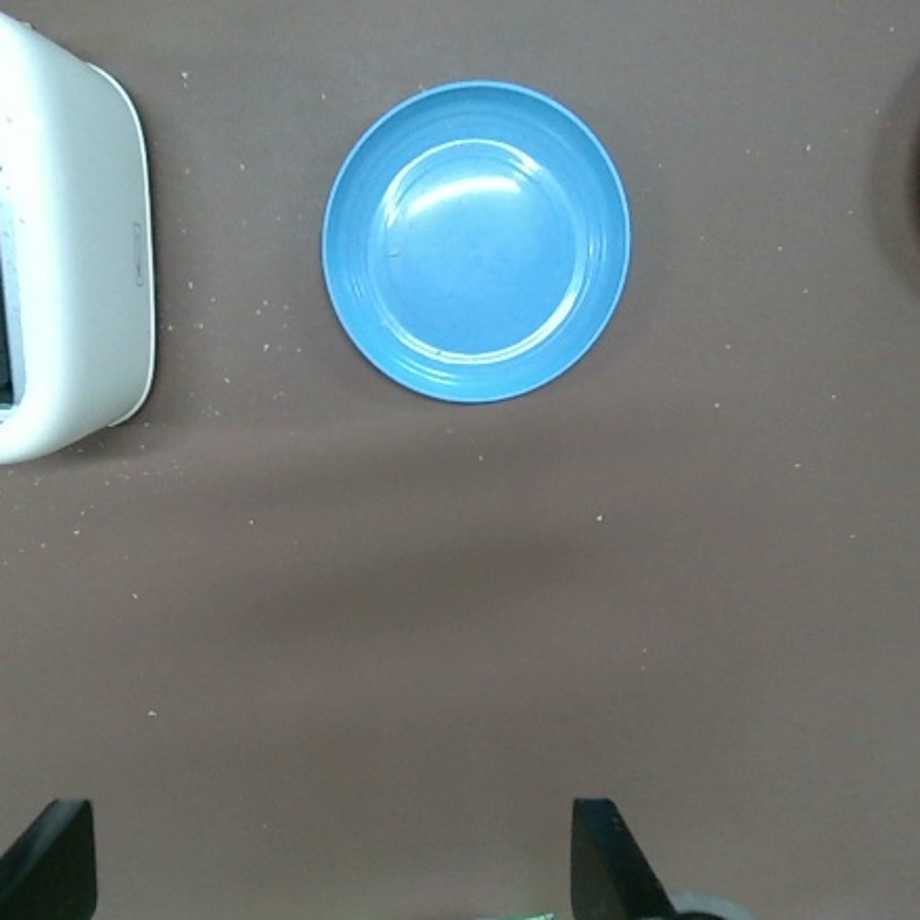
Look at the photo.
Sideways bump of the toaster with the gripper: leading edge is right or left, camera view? left
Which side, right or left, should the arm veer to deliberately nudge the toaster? left
